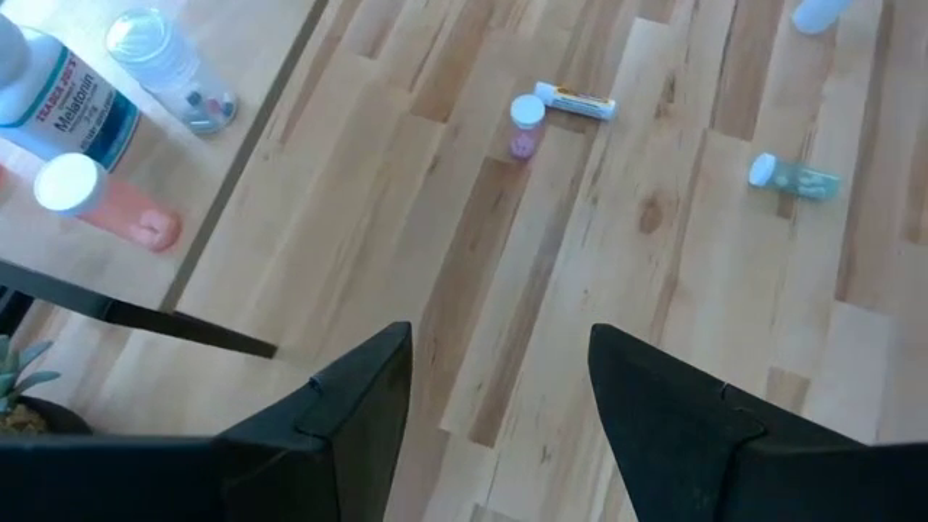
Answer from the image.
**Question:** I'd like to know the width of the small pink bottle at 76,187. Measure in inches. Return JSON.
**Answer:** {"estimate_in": 0.9}

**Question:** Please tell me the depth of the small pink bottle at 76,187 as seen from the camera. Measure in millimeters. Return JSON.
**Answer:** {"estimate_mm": 191}

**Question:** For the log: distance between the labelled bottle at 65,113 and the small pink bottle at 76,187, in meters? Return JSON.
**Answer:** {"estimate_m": 0.061}

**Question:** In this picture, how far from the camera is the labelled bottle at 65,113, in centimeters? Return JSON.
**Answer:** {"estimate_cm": 22.3}

